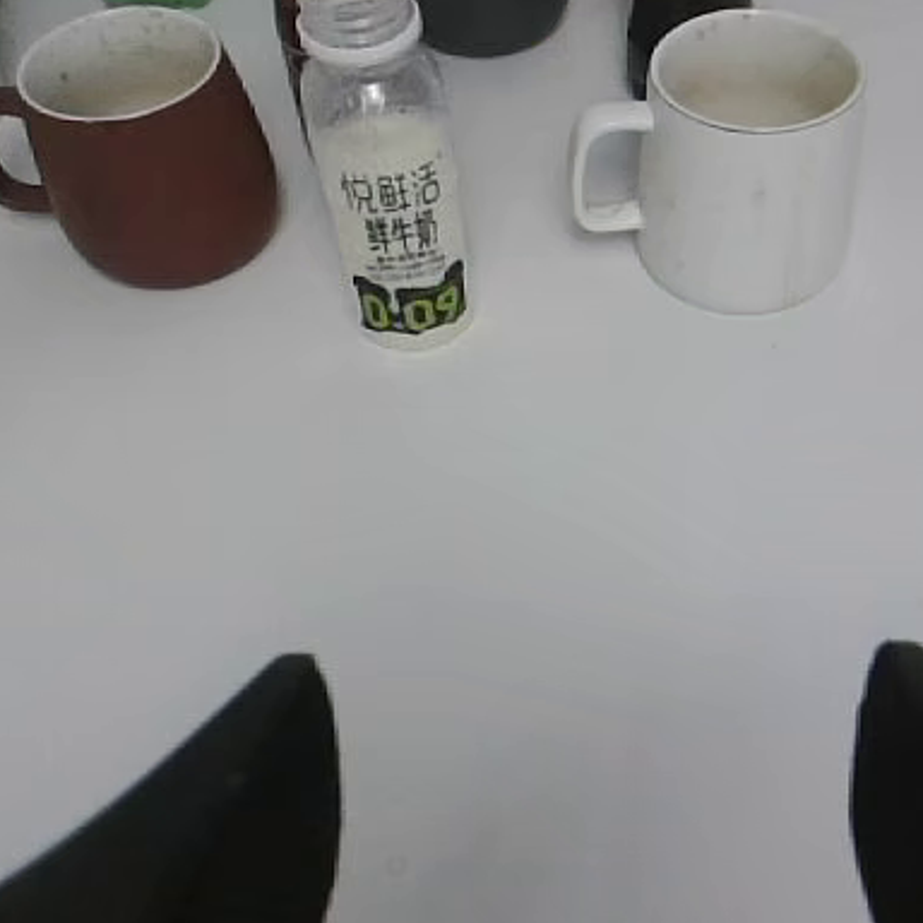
Quick check: if the gripper pushes 20 cm straight ahead, do the fingertips go beyond the red-brown mug at (152,155)?
1: No 2: Yes
Answer:
1
If the robot picked up the red-brown mug at (152,155), would it need to carry it left or right to reach the white mug at (755,227)?
1: right 2: left
Answer:
1
If the gripper were moved 80 cm forward, would its fingertips pass beyond the white mug at (755,227)?
1: No 2: Yes
Answer:
2
